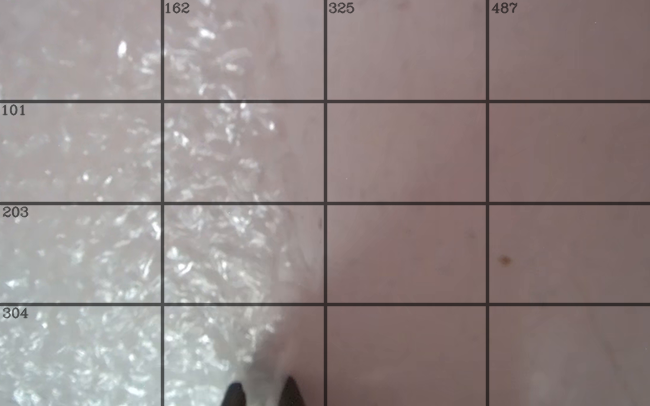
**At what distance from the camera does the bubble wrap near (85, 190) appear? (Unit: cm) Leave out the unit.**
9.2

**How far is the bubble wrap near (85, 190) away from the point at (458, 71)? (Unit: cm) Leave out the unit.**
8.8

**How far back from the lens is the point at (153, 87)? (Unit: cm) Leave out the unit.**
8.0

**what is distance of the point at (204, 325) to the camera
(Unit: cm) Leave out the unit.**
9.7

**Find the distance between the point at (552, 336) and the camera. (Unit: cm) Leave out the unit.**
8.2

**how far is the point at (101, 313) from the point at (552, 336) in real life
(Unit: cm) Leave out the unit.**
10.6

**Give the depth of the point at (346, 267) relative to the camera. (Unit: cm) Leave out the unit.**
8.6

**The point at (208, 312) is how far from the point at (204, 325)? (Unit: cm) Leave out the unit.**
0.4

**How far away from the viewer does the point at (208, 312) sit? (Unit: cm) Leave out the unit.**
9.6

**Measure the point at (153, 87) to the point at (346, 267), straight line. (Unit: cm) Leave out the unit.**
5.5

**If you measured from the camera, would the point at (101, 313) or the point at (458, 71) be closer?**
point at (458, 71)

